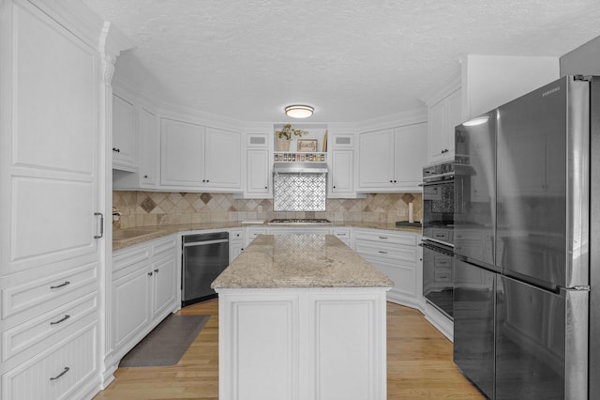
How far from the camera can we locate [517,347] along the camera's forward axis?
64.3 inches

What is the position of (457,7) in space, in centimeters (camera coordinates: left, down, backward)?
(-91, -111, -181)

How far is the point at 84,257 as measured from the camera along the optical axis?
6.16 ft

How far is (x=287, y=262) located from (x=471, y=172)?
131cm

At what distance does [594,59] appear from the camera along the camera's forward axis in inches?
85.9

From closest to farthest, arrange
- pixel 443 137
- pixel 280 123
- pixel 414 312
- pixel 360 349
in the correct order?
pixel 360 349, pixel 443 137, pixel 414 312, pixel 280 123

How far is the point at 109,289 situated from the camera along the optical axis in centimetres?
210

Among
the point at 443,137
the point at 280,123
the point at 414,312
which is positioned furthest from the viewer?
the point at 280,123

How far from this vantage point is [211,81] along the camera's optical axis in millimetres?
2957

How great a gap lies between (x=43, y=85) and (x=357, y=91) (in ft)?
8.38

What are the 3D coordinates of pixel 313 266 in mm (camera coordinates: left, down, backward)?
(-69, 337, -1604)

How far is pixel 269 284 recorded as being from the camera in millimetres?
1348

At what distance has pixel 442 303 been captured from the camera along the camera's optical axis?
9.29ft

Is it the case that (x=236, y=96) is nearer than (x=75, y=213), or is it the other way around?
(x=75, y=213)

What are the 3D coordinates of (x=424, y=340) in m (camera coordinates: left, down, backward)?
(-1.10, 1.24, -2.79)

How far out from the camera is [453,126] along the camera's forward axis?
279 centimetres

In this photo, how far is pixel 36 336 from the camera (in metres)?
1.52

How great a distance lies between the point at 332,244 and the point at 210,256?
6.63ft

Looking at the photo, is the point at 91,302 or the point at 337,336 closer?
the point at 337,336

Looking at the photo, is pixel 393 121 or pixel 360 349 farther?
pixel 393 121

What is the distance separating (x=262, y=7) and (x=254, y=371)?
191cm

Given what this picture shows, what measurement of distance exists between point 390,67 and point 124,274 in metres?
2.69

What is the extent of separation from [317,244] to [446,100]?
1855mm
